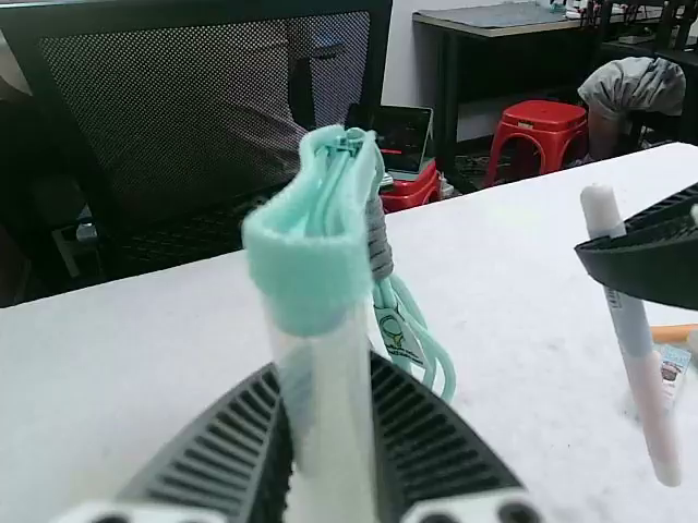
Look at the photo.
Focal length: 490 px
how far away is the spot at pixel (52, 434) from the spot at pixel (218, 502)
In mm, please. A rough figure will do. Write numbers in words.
Three hundred seventeen millimetres
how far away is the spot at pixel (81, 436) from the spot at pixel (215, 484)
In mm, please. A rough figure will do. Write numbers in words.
Two hundred ninety-eight millimetres
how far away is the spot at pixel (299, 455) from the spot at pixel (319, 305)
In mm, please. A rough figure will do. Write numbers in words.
Forty millimetres
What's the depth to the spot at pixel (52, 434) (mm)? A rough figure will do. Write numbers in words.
Three hundred thirty-two millimetres
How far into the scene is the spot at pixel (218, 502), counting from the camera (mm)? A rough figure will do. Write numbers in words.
Eighty millimetres
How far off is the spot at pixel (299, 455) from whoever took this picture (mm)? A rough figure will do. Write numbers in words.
One hundred ten millimetres
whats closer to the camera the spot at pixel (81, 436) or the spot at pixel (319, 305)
The spot at pixel (319, 305)
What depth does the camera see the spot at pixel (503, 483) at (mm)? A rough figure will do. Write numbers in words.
Eighty-three millimetres
